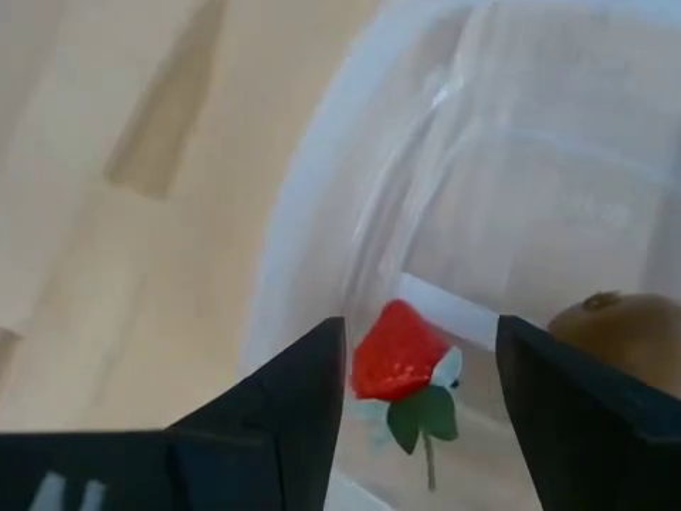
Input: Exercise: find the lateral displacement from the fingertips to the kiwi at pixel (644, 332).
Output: Right by 5.1 cm
